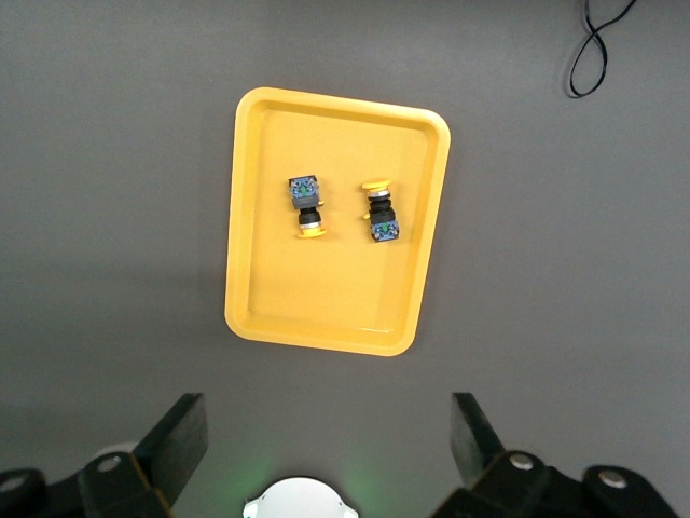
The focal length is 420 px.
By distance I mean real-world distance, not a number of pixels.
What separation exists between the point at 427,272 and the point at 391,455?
0.311 metres

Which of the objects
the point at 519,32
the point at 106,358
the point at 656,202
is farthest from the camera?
the point at 106,358

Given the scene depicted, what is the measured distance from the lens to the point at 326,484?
0.684 m

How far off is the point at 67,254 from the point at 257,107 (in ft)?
1.136

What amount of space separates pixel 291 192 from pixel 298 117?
0.098 meters

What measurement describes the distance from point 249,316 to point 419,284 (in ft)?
0.805

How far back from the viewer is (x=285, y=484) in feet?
2.185

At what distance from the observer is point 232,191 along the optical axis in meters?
0.534

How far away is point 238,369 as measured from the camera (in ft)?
2.072

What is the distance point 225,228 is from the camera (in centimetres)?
57.6

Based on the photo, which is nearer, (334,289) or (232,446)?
(334,289)

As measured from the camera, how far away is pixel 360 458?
670mm

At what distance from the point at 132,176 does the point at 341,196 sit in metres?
0.283

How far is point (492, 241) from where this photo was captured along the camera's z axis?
0.577 m

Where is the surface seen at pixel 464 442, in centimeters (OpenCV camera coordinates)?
(3.6, 5.7, 13.0)

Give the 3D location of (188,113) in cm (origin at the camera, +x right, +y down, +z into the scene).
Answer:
(-20.7, -19.0, 53.7)

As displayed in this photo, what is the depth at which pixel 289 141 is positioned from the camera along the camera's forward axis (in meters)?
0.543

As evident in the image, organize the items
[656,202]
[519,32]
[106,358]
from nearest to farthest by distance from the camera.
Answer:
[519,32], [656,202], [106,358]

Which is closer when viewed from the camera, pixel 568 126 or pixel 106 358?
pixel 568 126

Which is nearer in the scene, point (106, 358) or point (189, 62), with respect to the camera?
point (189, 62)

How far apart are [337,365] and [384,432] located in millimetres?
138

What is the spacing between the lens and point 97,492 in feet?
0.307

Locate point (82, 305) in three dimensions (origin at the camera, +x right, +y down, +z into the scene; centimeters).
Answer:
(-39.0, 6.7, 60.7)
